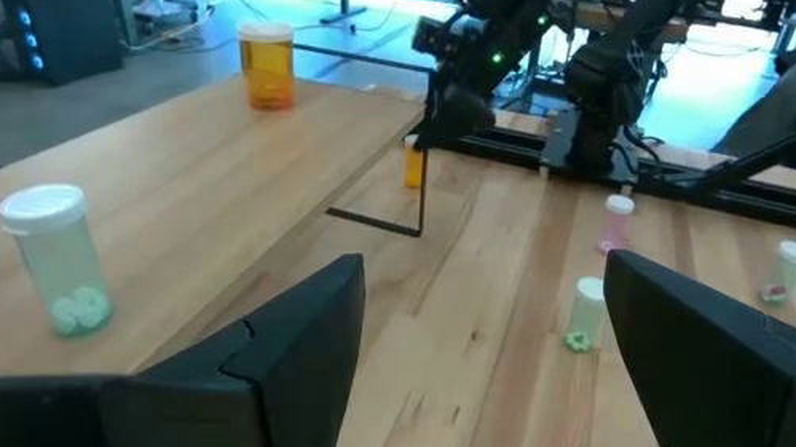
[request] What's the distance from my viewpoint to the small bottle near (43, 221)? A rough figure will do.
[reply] ~8 inches
